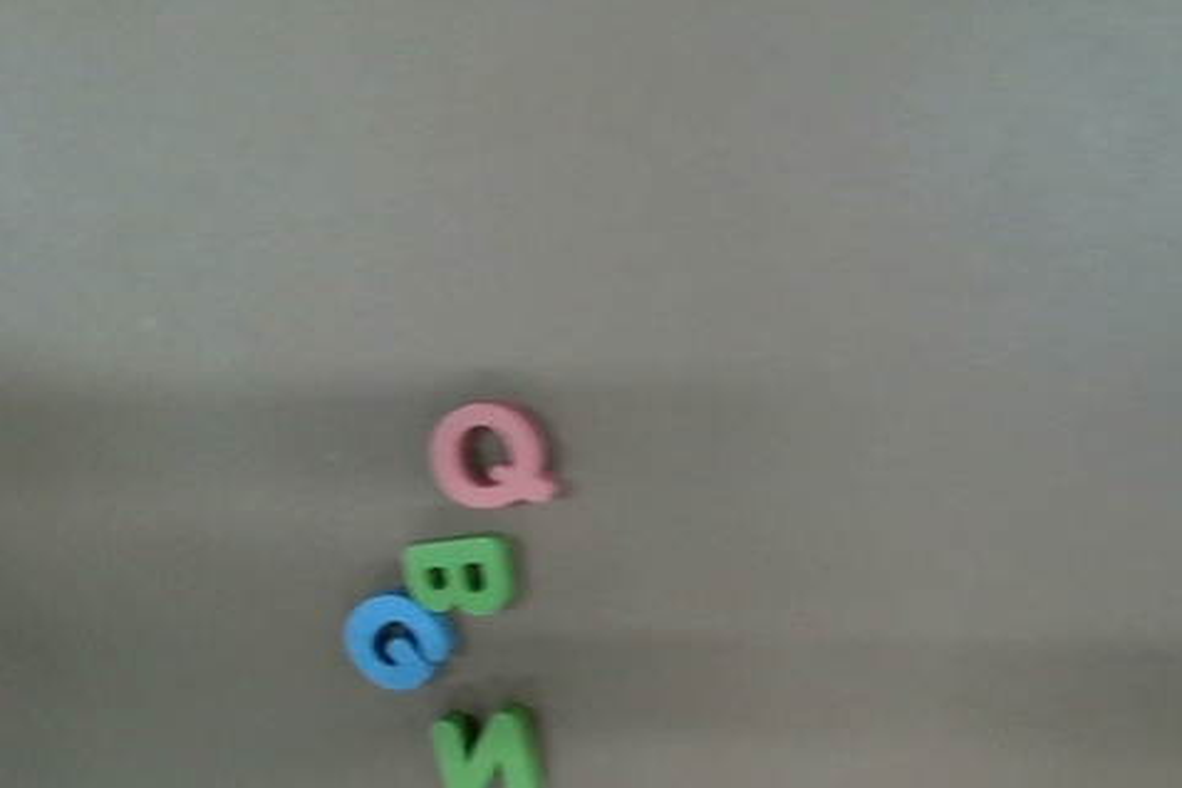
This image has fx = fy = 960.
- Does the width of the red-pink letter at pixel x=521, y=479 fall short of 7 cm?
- yes
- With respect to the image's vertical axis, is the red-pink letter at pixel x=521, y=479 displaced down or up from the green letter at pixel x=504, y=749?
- up
